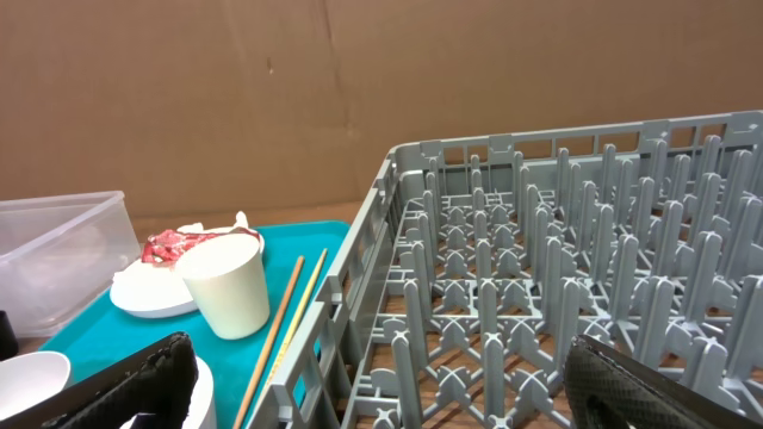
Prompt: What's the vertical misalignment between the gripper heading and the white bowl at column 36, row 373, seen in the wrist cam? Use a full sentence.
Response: In tool coordinates, the vertical delta from the gripper's pointing axis to the white bowl at column 36, row 373 is 19.2 centimetres down.

